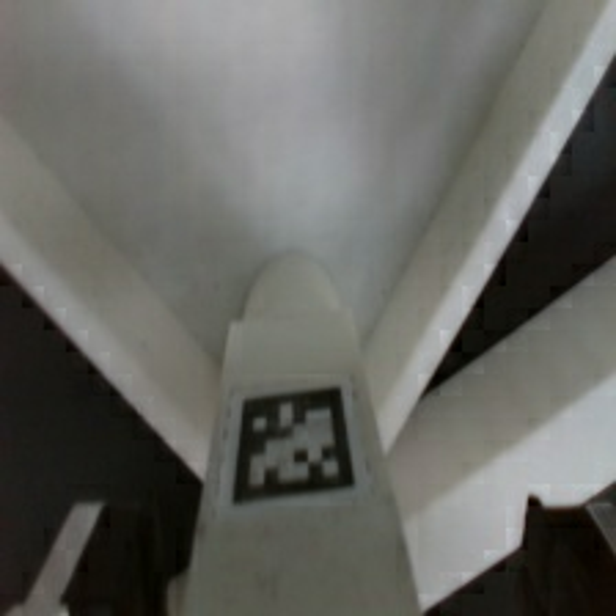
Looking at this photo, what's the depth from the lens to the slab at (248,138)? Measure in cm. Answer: 12.5cm
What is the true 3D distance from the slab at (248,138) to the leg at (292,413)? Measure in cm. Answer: 5.7cm
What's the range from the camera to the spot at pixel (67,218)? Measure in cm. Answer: 12.1cm
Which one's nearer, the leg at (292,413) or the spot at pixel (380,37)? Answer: the leg at (292,413)
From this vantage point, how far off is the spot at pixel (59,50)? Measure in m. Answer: 0.118m
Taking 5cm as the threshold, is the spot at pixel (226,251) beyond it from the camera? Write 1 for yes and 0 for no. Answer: 1
